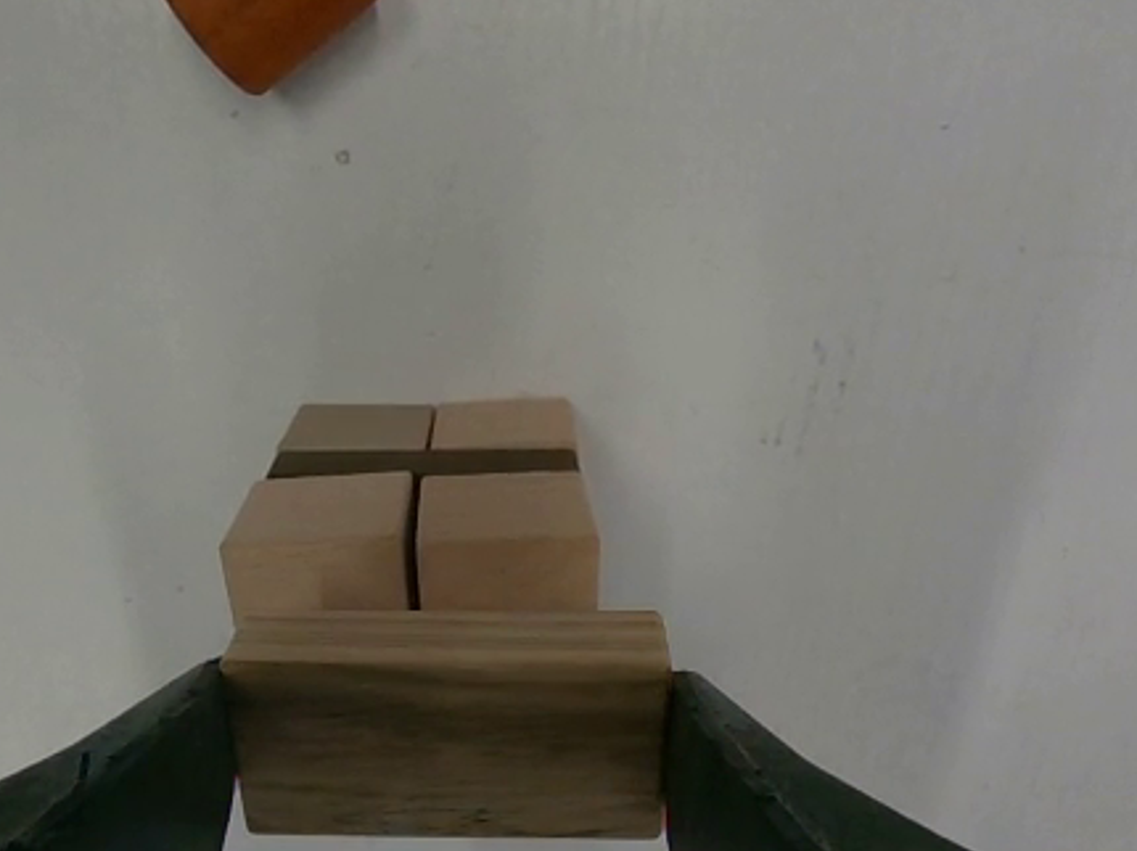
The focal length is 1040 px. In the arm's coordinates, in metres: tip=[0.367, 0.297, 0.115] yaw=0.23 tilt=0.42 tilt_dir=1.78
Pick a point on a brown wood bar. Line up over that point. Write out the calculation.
Brown wood bar: pixel (448, 725)
Spot straight below the gripper: (449, 686)
Error right in the image ≈ 0.000 m
Error up in the image ≈ 0.000 m
Image right, in the arm's axes = (cos(yaw), sin(yaw)) = (cos(0.23), sin(0.23)) = (0.974, 0.228)
Image up, in the arm's axes = (-sin(yaw), cos(yaw)) = (-0.228, 0.974)
Move = error right × image right + error up × image up = 0.000 × (0.974, 0.228) + 0.000 × (-0.228, 0.974) = (0.000, 0.000) m
New position = tip + move = (0.367, 0.297) + (0.000, 0.000) = (0.367, 0.297) m
Distance to move = √(0.000² + 0.000²) = 0.000 m
Lined up already (within 0.02 m)? 0.000 < 0.02, so yes
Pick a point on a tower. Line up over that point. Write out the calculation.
Tower: pixel (413, 532)
Spot straight below the gripper: (449, 686)
Error right in the image ≈ -0.008 m
Error up in the image ≈ 0.007 m
Image right, in the arm's axes = (cos(yaw), sin(yaw)) = (cos(0.23), sin(0.23)) = (0.974, 0.228)
Image up, in the arm's axes = (-sin(yaw), cos(yaw)) = (-0.228, 0.974)
Move = error right × image right + error up × image up = -0.008 × (0.974, 0.228) + 0.007 × (-0.228, 0.974) = (-0.009, 0.005) m
New position = tip + move = (0.367, 0.297) + (-0.009, 0.005) = (0.358, 0.302) m
Distance to move = √((-0.009)² + 0.005²) = 0.010 m
Lined up already (within 0.02 m)? 0.010 < 0.02, so yes
